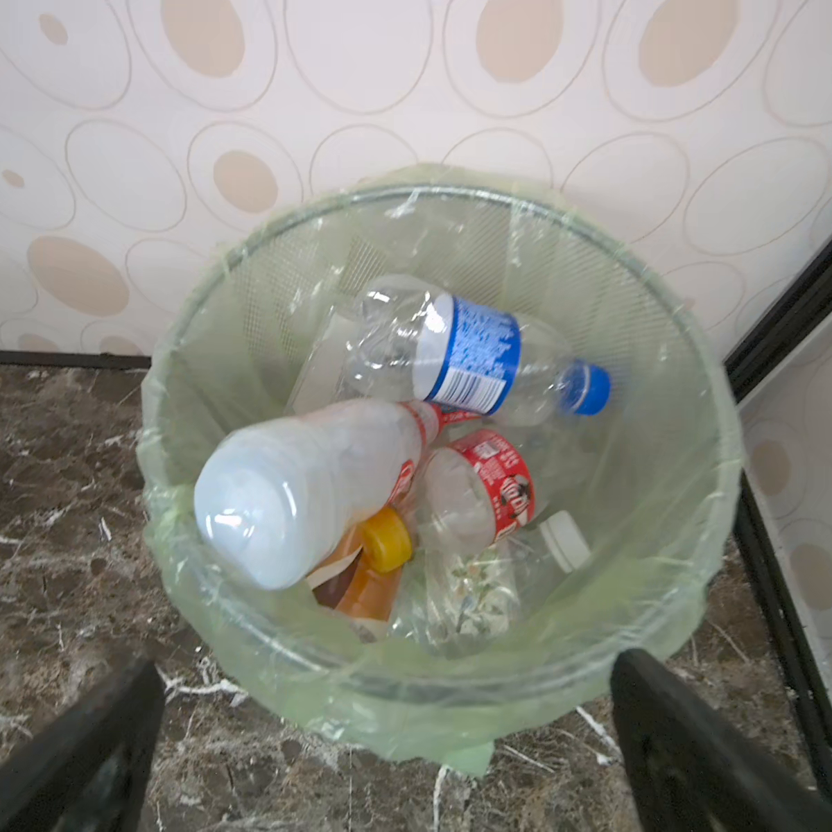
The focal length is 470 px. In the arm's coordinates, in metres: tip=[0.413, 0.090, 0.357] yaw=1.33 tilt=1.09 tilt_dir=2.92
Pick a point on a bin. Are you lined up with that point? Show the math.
Bin: pixel (491, 238)
Spot straight below the gripper: (387, 706)
Error right in the picture ≈ 0.066 m
Error up in the picture ≈ 0.238 m
Picture right, in the arm's axes = (cos(yaw), sin(yaw)) = (cos(1.33), sin(1.33)) = (0.238, 0.971)
Picture up, in the arm's axes = (-sin(yaw), cos(yaw)) = (-0.971, 0.238)
Move = error right * picture right + error up * picture up = 0.066 * (0.238, 0.971) + 0.238 * (-0.971, 0.238) = (-0.215, 0.121) m
Target = tip + move = (0.413, 0.090) + (-0.215, 0.121) = (0.198, 0.211) m
Length of the move = sqrt((-0.215)^2 + 0.121^2) = 0.247 m
Lined up (within 0.02 m)? 0.247 >= 0.02, so no
